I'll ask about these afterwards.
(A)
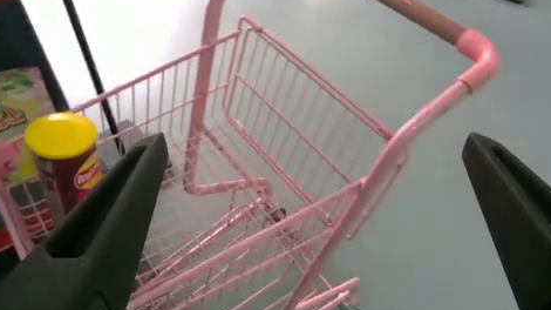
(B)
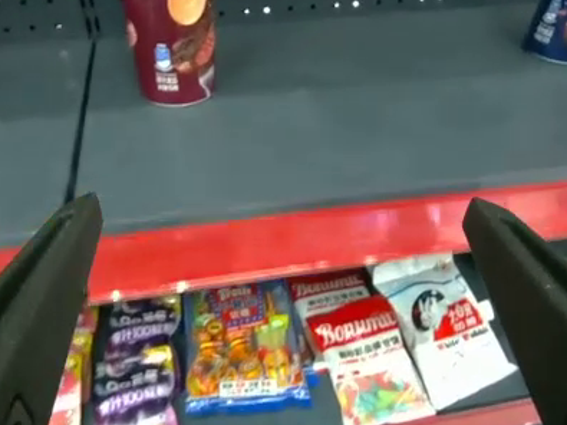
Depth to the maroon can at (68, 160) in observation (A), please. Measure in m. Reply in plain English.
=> It's about 0.42m away.
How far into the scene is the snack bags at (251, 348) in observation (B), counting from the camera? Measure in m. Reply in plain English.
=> Maybe 0.63m.
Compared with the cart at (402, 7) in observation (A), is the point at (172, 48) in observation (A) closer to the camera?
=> no
